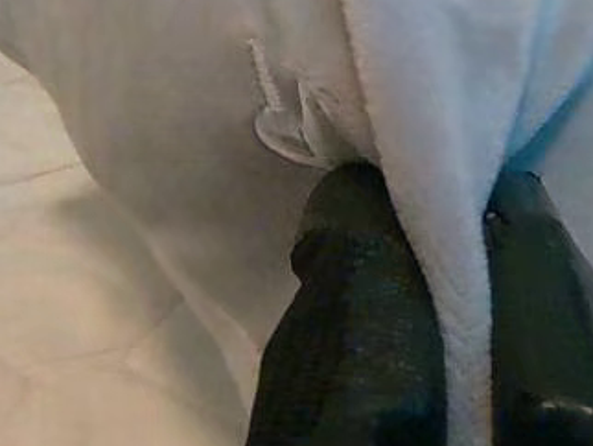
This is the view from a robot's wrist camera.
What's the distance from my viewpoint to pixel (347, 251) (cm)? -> 7.0 cm
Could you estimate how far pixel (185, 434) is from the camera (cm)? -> 30.9 cm
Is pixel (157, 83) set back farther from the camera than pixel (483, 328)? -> yes
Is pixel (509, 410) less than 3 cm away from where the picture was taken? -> no
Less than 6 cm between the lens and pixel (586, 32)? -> no
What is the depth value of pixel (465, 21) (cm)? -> 8.3 cm
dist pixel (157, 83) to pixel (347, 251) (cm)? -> 7.6 cm
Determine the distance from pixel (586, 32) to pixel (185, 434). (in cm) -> 25.1 cm
